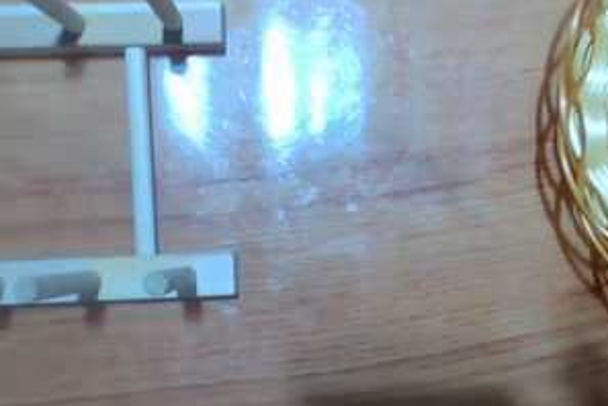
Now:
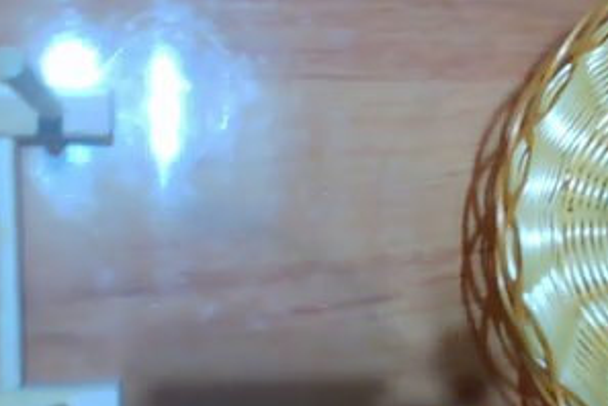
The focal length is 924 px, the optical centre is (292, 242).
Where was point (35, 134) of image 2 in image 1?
[161, 43]
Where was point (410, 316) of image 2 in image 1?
[489, 199]
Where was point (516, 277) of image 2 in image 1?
[580, 155]
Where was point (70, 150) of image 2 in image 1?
[190, 60]
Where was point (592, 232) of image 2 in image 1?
out of view
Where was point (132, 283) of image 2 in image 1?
[243, 172]
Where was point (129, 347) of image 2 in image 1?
[242, 226]
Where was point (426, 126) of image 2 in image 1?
[502, 28]
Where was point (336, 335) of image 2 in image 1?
[421, 216]
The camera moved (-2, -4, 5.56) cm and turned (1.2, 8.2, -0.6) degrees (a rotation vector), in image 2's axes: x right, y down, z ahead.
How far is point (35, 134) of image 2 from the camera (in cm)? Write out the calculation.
In image 1: (161, 43)
Lens distortion: small
With the camera's turn undone = (161, 43) rotated by (-1.2, -8.2, 0.6) degrees = (25, 55)
Disparity in y = 55 - 134 = -79 px
Pixels from centre = 55 - 242 = -187 px
Depth = (focal length * move down - pixels from centre * move ahead) / disparity = (924 * (-4) - (-187) * 5.56) / (-79) = (-3696 - (-1039.72)) / (-79) = -2656.28 / (-79) = 33.6 cm
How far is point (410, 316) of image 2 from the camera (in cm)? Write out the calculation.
In image 1: (489, 199)
Lens distortion: small
With the camera's turn undone = (489, 199) rotated by (-1.2, -8.2, 0.6) degrees = (354, 220)
Disparity in y = 220 - 316 = -96 px
Pixels from centre = 220 - 242 = -22 px
Depth = (focal length * move down - pixels from centre * move ahead) / disparity = (924 * (-4) - (-22) * 5.56) / (-96) = (-3696 - (-122.32)) / (-96) = -3573.68 / (-96) = 37.2 cm
